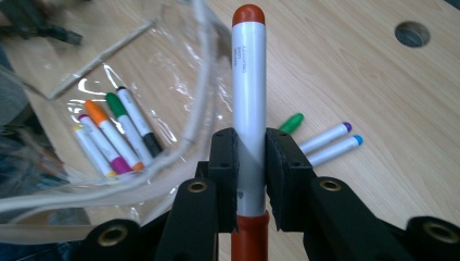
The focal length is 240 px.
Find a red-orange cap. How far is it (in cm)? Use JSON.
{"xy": [247, 13], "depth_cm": 10.1}
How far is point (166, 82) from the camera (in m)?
0.35
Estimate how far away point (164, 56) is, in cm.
36.3
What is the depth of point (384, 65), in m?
0.34
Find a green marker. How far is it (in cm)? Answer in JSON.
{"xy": [290, 126], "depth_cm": 29.7}
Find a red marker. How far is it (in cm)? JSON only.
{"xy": [250, 240], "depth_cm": 9.6}
